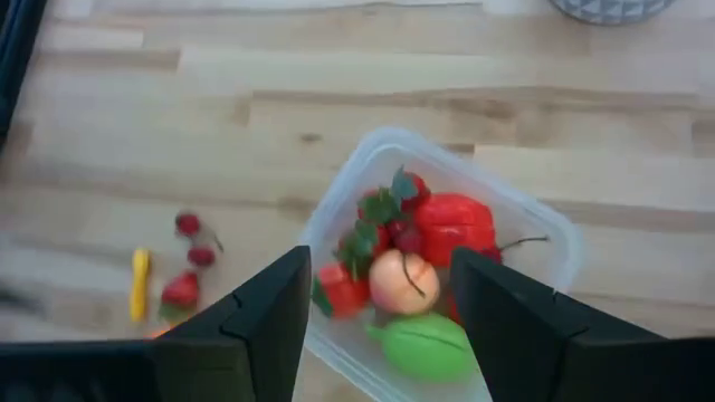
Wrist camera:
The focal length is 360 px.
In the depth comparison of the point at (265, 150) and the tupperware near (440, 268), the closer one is the tupperware near (440, 268).
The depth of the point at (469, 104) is 0.334 m.
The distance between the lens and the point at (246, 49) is 0.387 m.
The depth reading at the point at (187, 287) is 0.327 m.
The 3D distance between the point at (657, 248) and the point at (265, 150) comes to 0.349 m.
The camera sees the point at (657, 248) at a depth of 0.287 m.
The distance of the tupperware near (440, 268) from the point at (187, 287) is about 0.223 m.
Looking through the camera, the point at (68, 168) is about 0.401 m away.
